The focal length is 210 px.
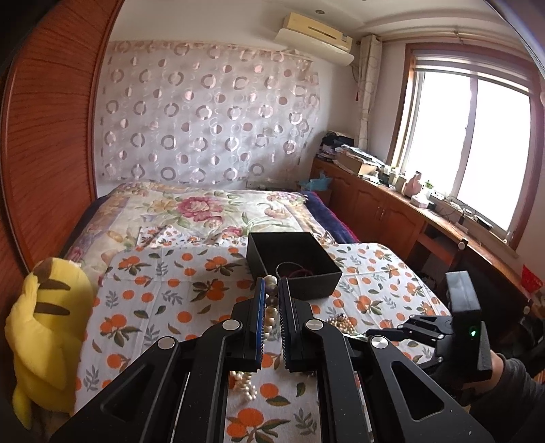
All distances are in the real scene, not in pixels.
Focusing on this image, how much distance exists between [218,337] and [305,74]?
2.45 meters

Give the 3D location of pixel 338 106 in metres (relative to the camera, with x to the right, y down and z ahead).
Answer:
(0.779, -1.479, 2.067)

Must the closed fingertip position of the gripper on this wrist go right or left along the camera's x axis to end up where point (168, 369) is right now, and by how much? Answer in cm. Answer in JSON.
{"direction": "left", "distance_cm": 3.1}

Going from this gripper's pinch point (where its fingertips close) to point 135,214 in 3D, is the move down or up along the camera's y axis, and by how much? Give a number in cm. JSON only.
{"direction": "up", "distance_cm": 12.3}

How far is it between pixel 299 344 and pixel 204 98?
2.14m

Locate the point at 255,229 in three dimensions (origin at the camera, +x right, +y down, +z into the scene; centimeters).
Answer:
(-8.2, -1.2, 104.8)

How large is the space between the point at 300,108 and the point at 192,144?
1195 millimetres

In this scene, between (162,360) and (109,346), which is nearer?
(162,360)

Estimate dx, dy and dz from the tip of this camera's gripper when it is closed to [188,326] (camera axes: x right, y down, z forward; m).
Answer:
(-0.113, 0.094, 0.119)

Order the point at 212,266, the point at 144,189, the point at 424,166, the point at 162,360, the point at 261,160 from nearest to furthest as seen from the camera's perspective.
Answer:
1. the point at 162,360
2. the point at 212,266
3. the point at 144,189
4. the point at 424,166
5. the point at 261,160

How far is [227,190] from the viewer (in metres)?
1.42

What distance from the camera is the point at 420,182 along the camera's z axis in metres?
1.39

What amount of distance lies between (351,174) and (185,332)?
6.258 feet

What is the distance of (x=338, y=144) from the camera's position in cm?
204.7

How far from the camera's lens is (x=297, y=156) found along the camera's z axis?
2244 mm

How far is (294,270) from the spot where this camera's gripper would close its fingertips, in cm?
26.1

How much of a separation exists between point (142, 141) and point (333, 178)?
1965 mm

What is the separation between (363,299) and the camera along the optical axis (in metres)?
0.36

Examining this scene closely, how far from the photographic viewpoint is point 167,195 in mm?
1206

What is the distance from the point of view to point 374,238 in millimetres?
1600

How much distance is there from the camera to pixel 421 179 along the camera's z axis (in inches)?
54.52

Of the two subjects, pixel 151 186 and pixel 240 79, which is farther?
pixel 240 79

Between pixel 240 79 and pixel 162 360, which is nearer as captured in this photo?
pixel 162 360

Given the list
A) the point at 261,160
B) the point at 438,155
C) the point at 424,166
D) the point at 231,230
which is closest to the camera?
the point at 231,230

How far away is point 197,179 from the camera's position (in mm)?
2036

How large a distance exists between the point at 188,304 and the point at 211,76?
2.06 metres

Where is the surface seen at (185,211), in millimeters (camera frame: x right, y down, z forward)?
(-484, -115, 1095)
